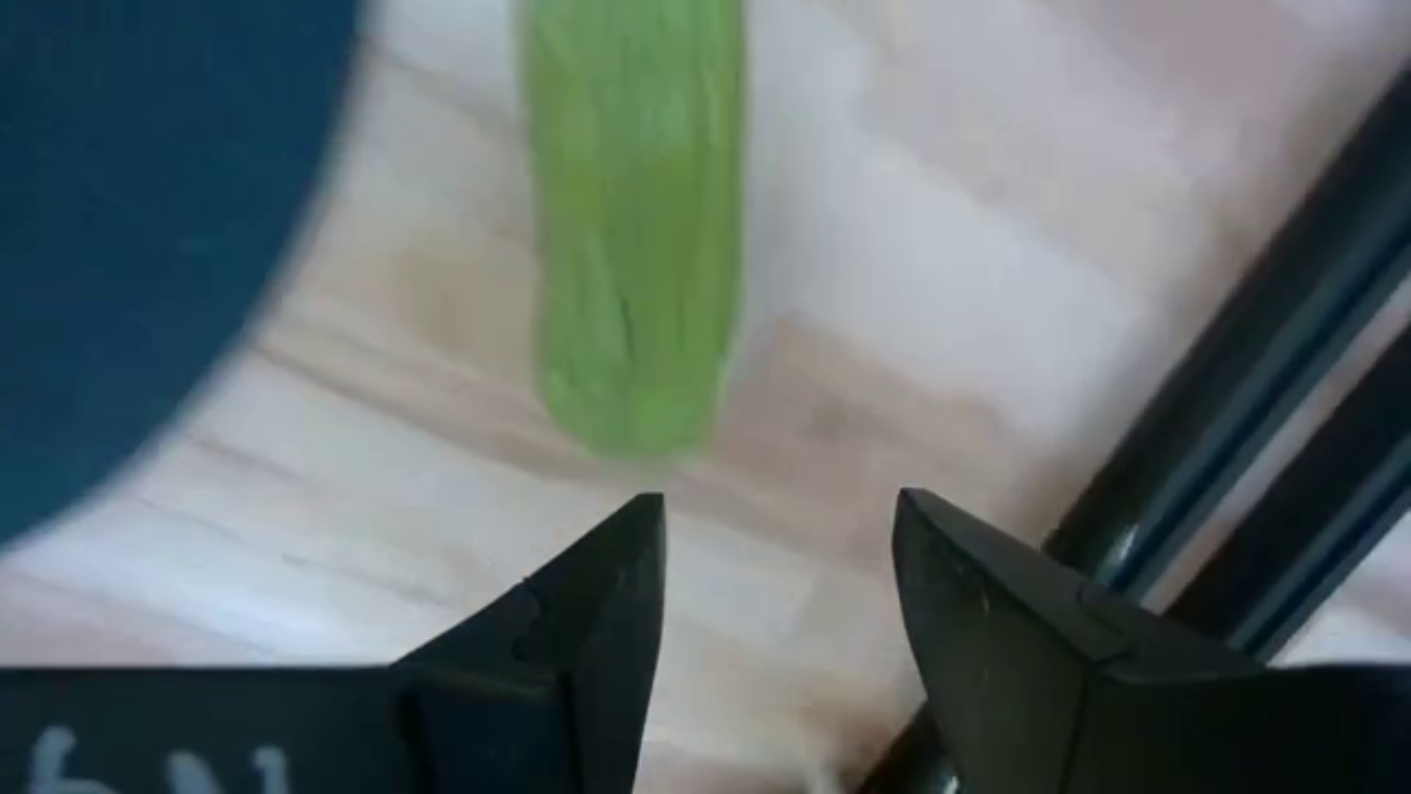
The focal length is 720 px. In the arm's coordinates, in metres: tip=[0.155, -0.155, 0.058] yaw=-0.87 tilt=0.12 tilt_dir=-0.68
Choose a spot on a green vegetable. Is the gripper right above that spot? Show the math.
Green vegetable: pixel (636, 221)
Going straight down, the gripper lands at: (724, 382)
Error right in the picture ≈ -0.020 m
Error up in the picture ≈ 0.039 m
Picture right, in the arm's axes = (cos(yaw), sin(yaw)) = (cos(-0.87), sin(-0.87)) = (0.645, -0.764)
Picture up, in the arm's axes = (-sin(yaw), cos(yaw)) = (0.764, 0.645)
Move = error right · picture right + error up · picture up = -0.020 · (0.645, -0.764) + 0.039 · (0.764, 0.645) = (0.017, 0.040) m
New position = tip + move = (0.155, -0.155) + (0.017, 0.040) = (0.172, -0.115) m
Length of the move = √(0.017² + 0.040²) = 0.043 m
Lined up (within 0.02 m)? 0.043 ≥ 0.02, so no
